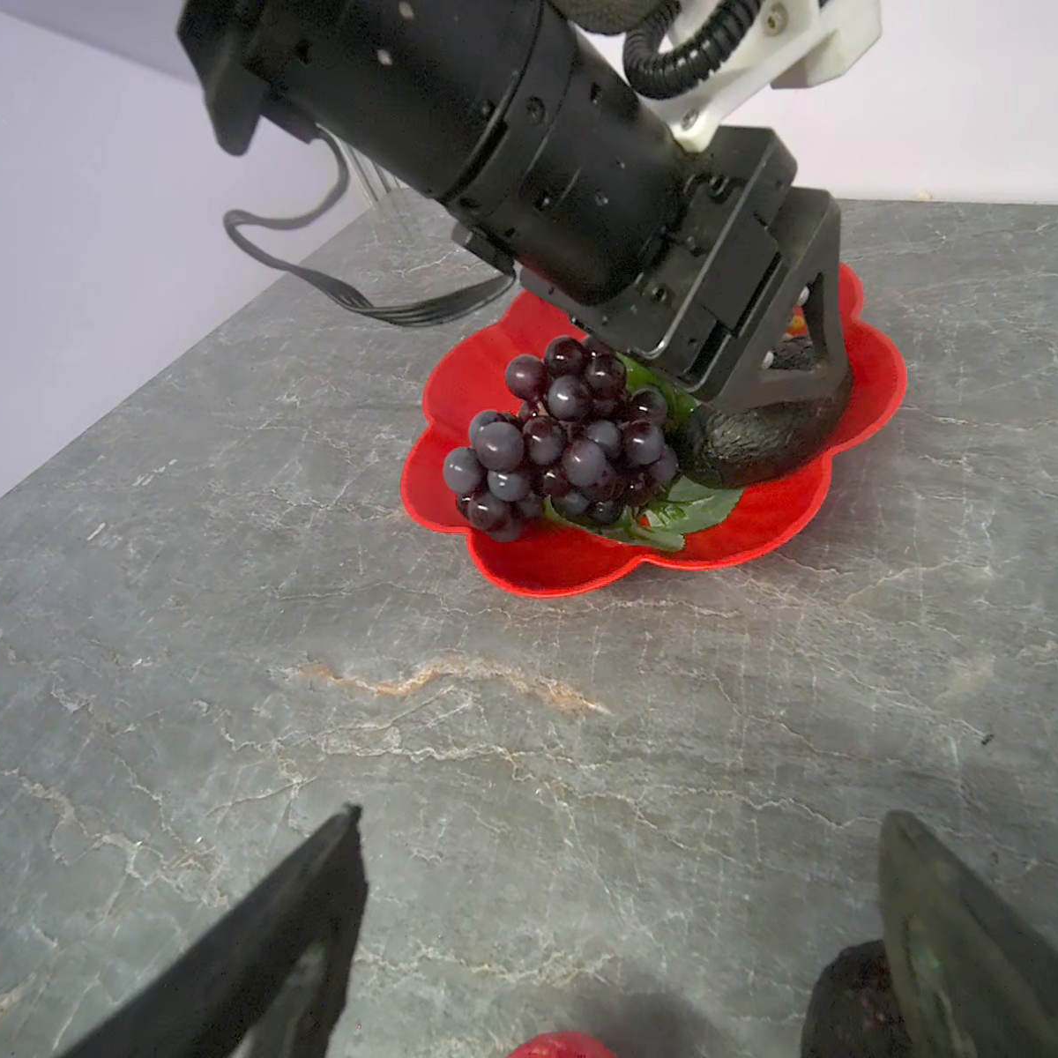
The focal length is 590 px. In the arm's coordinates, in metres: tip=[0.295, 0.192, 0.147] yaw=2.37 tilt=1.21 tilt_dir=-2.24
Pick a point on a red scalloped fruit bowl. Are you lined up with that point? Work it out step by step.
Red scalloped fruit bowl: pixel (559, 560)
Going straight down, the gripper lands at: (721, 963)
Error right in the picture ≈ -0.053 m
Error up in the picture ≈ 0.144 m
Picture right, in the arm's axes = (cos(yaw), sin(yaw)) = (cos(2.37), sin(2.37)) = (-0.717, 0.697)
Picture up, in the arm's axes = (-sin(yaw), cos(yaw)) = (-0.697, -0.717)
Move = error right · picture right + error up · picture up = -0.053 · (-0.717, 0.697) + 0.144 · (-0.697, -0.717) = (-0.062, -0.140) m
Goal = tip + move = (0.295, 0.192) + (-0.062, -0.140) = (0.233, 0.052) m
Distance to move = √((-0.062)² + (-0.140)²) = 0.153 m
Lined up (within 0.02 m)? 0.153 ≥ 0.02, so no
